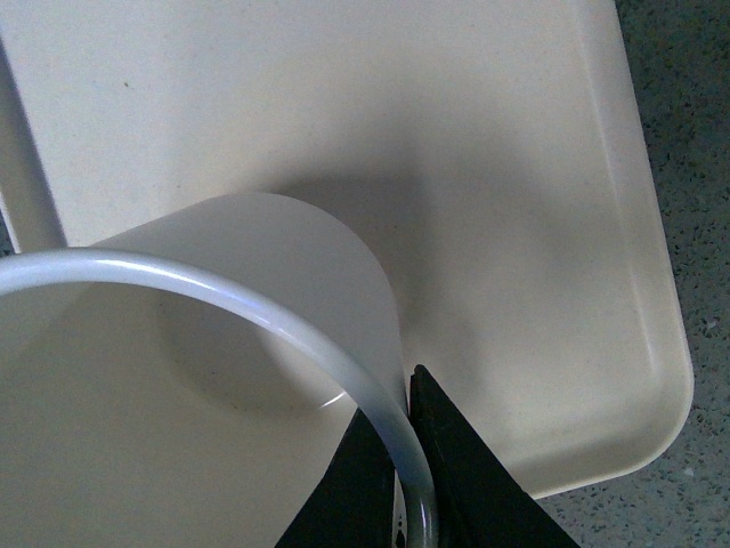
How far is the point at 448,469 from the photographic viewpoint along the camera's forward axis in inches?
2.72

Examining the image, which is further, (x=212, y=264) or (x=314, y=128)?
(x=314, y=128)

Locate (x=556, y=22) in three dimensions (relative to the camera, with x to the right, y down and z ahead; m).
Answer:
(0.066, -0.089, 0.156)

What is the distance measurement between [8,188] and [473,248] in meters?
0.158

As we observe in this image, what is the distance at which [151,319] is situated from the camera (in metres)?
0.152

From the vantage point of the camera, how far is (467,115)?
0.514 feet

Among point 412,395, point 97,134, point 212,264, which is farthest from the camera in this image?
point 97,134

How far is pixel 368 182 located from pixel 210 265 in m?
0.100

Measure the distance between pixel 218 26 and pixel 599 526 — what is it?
229mm

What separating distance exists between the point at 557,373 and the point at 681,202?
76 mm

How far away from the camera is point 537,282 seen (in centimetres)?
16.3

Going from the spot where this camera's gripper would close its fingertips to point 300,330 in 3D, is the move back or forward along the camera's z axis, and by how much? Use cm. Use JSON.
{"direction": "back", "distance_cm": 3.7}

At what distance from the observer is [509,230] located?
0.528ft

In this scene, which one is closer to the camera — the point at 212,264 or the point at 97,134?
the point at 212,264

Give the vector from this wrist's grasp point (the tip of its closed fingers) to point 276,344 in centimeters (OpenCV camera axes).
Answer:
(-4.0, 0.1, 6.4)

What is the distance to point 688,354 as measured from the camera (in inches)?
6.43

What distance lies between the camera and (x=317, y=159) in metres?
0.155

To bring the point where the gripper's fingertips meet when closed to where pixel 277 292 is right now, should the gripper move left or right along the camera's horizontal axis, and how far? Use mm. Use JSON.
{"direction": "left", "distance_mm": 21}

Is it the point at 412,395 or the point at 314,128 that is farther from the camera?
the point at 314,128

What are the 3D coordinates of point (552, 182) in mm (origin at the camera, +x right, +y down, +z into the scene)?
(66, -35, 160)

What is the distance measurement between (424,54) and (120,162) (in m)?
0.109

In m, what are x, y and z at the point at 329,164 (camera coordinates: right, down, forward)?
(-0.012, -0.039, 0.155)

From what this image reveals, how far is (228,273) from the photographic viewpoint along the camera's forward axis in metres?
0.065

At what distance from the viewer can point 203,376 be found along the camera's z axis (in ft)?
0.534

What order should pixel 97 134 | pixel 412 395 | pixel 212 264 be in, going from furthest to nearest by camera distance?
pixel 97 134 → pixel 412 395 → pixel 212 264

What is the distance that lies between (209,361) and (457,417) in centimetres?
10.9

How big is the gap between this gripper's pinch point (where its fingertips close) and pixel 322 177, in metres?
0.083
